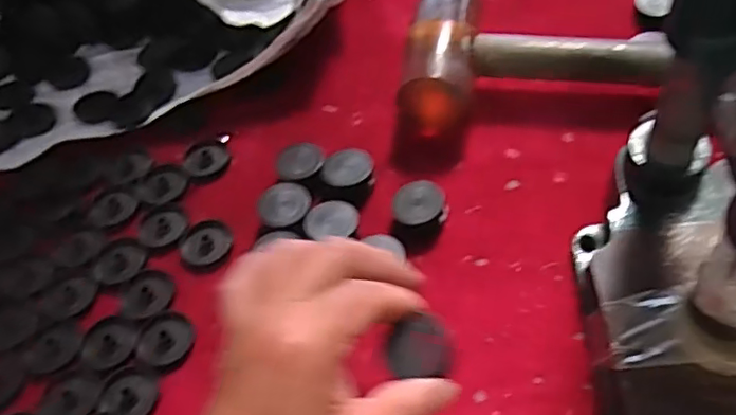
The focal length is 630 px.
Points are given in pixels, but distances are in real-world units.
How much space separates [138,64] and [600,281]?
387mm

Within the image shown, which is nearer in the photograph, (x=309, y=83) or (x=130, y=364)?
(x=130, y=364)

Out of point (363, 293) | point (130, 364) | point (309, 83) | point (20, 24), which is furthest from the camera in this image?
point (20, 24)

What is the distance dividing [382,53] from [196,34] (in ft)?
0.48

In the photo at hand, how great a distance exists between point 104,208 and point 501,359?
0.28 metres

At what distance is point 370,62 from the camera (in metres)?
0.49

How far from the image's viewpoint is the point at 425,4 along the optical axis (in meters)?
0.45

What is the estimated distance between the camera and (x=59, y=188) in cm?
45.7

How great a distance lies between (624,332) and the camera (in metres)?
0.31

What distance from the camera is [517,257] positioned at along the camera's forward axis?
38.2 cm

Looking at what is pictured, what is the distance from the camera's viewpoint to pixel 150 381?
368 millimetres

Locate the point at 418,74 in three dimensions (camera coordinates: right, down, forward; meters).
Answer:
(0.034, -0.088, 0.418)

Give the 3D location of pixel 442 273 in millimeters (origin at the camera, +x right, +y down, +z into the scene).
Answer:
(46, 40, 380)

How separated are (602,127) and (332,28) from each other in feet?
0.74

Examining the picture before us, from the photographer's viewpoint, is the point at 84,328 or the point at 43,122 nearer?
the point at 84,328

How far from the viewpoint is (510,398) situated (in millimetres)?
336

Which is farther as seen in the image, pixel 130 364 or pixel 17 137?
pixel 17 137

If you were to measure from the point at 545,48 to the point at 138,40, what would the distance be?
325 millimetres

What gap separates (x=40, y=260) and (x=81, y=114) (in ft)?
0.39

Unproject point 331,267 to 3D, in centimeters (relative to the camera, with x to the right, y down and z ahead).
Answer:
(-1.6, 2.7, 28.4)

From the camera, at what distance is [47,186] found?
45.8 cm

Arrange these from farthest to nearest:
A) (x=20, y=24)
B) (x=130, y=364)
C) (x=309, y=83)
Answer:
(x=20, y=24), (x=309, y=83), (x=130, y=364)

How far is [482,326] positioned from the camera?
0.36m
